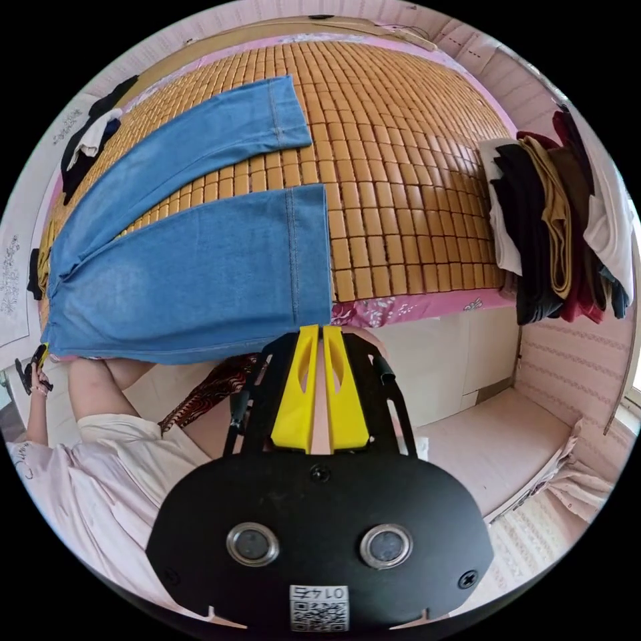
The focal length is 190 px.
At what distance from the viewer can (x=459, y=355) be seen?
74.8cm

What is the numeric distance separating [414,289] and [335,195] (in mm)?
149

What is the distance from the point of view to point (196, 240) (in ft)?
0.621

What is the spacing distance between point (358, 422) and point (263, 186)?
25.9cm

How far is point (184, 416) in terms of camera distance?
316mm

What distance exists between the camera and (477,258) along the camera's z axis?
20.3 cm

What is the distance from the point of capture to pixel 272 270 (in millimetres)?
201

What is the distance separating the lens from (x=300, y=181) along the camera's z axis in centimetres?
18.8

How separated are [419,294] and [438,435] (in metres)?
0.906

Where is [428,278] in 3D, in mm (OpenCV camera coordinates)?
(135, -63, 209)

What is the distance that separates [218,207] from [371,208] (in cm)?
18.9

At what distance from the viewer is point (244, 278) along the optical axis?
0.202 meters

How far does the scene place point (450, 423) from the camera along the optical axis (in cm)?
76.8

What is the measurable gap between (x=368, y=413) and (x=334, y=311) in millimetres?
168

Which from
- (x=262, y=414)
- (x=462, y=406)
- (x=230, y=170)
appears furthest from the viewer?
(x=462, y=406)

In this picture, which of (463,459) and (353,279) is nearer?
(353,279)

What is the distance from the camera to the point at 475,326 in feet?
2.364

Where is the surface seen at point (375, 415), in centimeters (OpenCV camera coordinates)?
(2.1, 3.3, 6.5)

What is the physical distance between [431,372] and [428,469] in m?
0.880

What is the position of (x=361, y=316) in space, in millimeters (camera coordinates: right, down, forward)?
(51, -16, 235)

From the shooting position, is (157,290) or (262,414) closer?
(262,414)

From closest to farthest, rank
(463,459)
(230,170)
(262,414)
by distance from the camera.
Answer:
1. (262,414)
2. (230,170)
3. (463,459)
